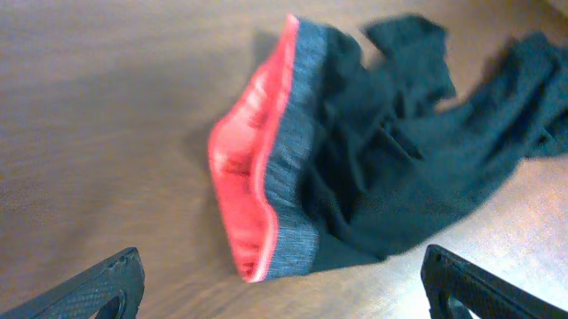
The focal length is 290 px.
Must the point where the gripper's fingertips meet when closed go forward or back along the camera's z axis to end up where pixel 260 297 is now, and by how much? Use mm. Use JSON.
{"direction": "forward", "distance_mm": 142}

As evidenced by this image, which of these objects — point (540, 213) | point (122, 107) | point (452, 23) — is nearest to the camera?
point (122, 107)

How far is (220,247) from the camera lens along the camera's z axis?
0.818 ft

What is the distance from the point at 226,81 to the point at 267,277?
228mm

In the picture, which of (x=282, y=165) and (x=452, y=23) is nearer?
(x=282, y=165)

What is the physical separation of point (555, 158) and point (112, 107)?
57.3 cm

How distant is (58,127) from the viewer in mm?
271

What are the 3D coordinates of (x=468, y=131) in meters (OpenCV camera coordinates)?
(0.241, -0.038, 0.375)

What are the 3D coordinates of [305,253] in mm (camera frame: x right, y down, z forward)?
(17, 74, 227)

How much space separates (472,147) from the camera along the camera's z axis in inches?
14.07

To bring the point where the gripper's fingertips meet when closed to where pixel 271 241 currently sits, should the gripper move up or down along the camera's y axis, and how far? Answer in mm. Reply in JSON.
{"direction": "down", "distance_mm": 27}

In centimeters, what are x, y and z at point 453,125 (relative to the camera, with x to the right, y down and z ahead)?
(22.3, -4.6, 37.9)

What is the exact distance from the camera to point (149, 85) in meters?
0.32

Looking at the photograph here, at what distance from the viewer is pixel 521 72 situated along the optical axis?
43.6 centimetres

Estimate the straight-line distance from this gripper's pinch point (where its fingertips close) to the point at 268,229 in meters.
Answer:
0.12

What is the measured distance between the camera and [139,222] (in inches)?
9.64

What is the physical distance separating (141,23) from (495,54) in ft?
1.92

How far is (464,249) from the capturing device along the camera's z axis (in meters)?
0.30

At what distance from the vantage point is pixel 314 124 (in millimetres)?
282

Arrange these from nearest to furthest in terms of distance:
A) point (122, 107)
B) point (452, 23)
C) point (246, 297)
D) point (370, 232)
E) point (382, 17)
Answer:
point (246, 297) → point (370, 232) → point (122, 107) → point (382, 17) → point (452, 23)

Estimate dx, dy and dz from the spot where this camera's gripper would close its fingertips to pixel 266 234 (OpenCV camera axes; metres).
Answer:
(-0.013, 0.022, 0.122)

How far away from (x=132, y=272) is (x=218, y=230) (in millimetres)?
170

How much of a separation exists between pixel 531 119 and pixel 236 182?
0.41 metres

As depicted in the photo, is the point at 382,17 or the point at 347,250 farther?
the point at 382,17

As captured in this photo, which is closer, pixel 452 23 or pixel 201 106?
pixel 201 106

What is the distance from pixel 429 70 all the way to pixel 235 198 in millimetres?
344

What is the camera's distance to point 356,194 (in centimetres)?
25.9
